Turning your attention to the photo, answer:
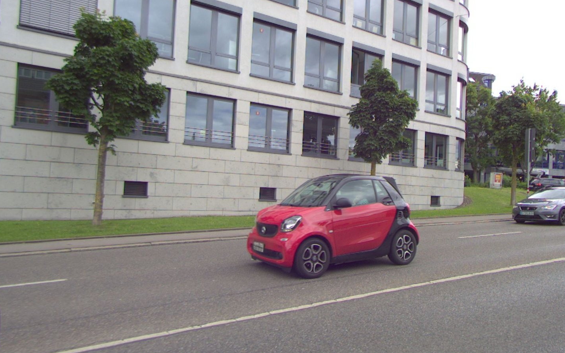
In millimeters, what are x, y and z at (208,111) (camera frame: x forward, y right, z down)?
(16056, -2989, -2543)

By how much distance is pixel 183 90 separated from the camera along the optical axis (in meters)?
15.4

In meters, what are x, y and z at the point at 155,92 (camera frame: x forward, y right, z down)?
(12.16, -3.91, -2.49)

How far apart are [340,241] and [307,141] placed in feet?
51.9

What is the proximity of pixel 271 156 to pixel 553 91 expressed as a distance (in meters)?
49.5

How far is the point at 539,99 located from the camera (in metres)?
49.6

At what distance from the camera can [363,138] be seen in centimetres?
1659

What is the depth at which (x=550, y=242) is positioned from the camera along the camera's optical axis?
8.64 metres

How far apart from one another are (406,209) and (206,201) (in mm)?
10567

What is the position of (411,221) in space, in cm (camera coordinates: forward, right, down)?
(673, 228, 76)

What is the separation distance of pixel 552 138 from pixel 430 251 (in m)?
53.3

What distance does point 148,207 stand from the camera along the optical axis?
48.6 feet

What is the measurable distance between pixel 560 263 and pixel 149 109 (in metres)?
11.2

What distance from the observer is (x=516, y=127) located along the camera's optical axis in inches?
813

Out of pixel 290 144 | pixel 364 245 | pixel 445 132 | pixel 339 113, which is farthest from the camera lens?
pixel 445 132

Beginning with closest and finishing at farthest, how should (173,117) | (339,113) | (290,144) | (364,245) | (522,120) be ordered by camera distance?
(364,245) < (173,117) < (290,144) < (339,113) < (522,120)

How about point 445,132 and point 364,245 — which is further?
point 445,132

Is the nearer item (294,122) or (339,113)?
(294,122)

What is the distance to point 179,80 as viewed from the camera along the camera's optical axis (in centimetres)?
1531

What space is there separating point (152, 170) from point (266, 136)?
5.09 metres

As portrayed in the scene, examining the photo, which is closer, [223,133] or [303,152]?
[223,133]

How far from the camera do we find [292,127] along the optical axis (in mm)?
17738

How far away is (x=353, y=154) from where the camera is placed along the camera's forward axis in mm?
17175
